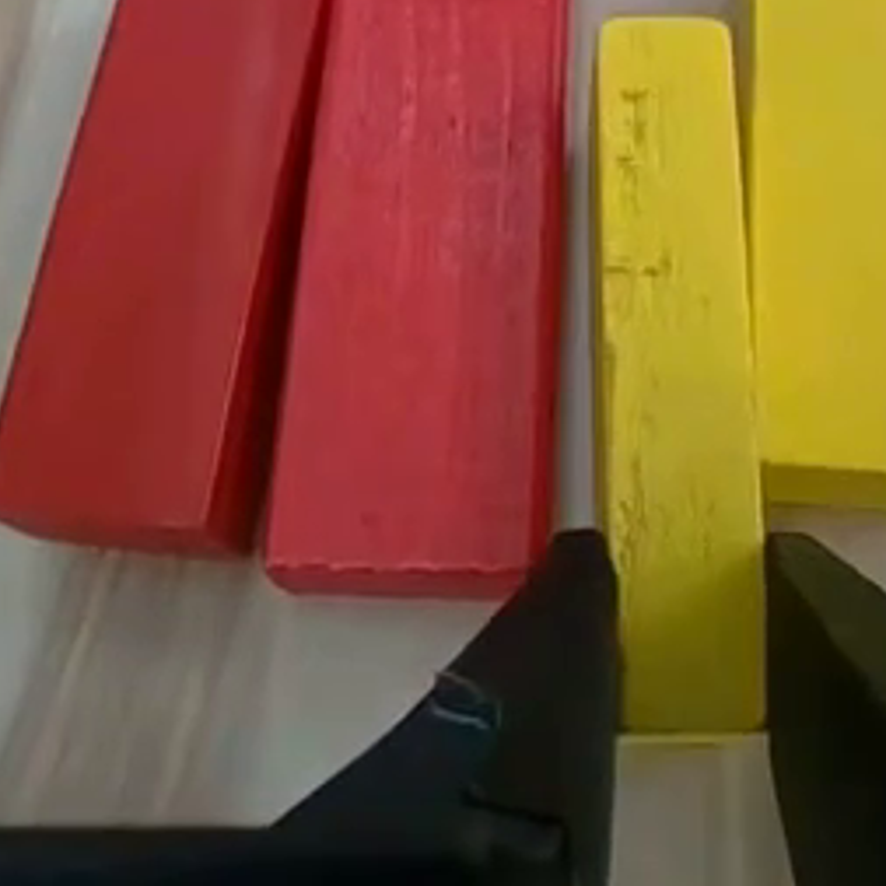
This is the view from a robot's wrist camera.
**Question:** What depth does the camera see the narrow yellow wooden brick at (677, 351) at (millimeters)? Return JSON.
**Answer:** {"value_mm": 111}

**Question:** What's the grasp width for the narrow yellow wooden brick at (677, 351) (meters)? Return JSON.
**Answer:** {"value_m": 0.015}

